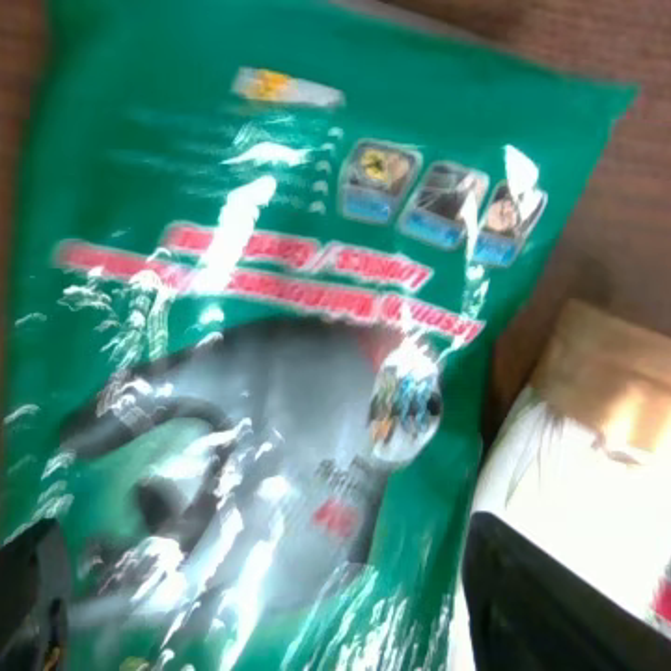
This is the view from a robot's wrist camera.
Input: As a shutter curtain closes across the frame starting from the right, which is hidden last, the gold cap at (647, 388) or the green packet at (302, 166)?
Output: the green packet
Input: If the image were flipped left-to-right, on which side of the gold cap at (647, 388) would the green packet at (302, 166) be, right or left?
Output: right
Input: When handing tools across in bottom-to-top image order, which of the green packet at (302, 166) or the gold cap at (647, 388) passes over last?
Output: the green packet
